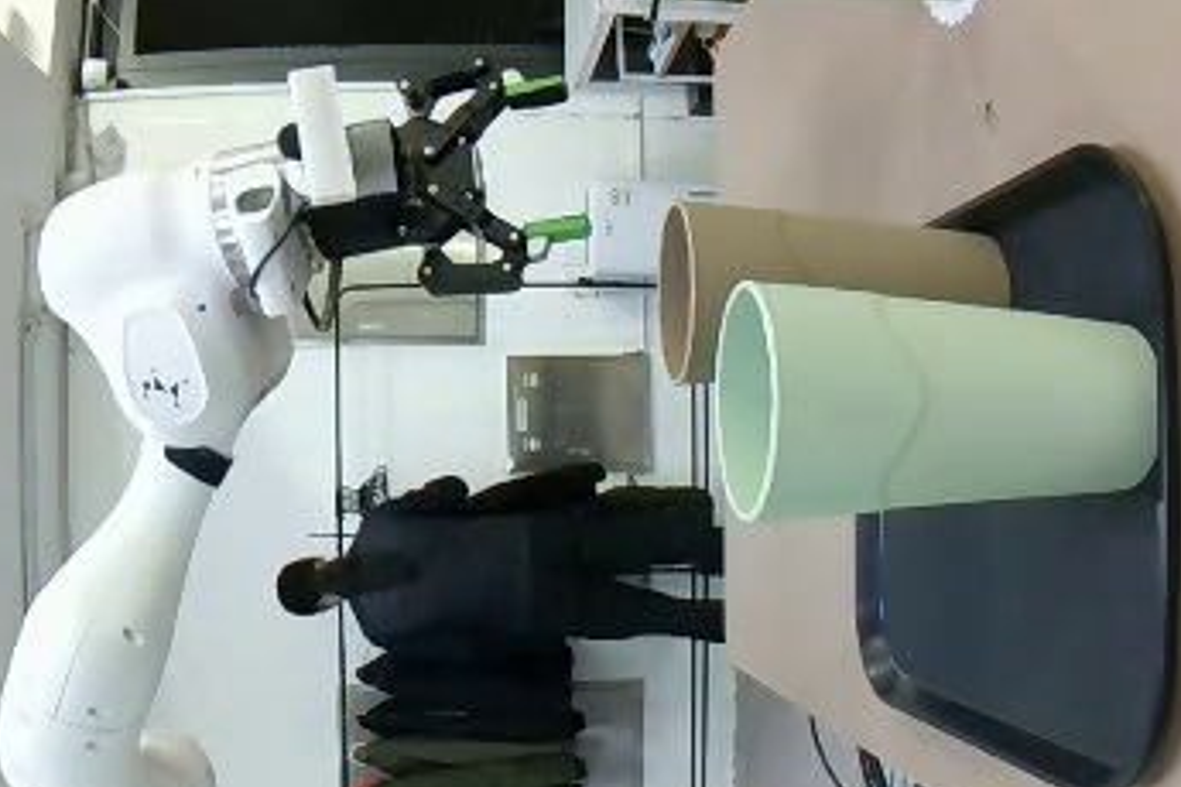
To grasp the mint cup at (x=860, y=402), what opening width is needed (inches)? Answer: I'd say 2.8 inches.
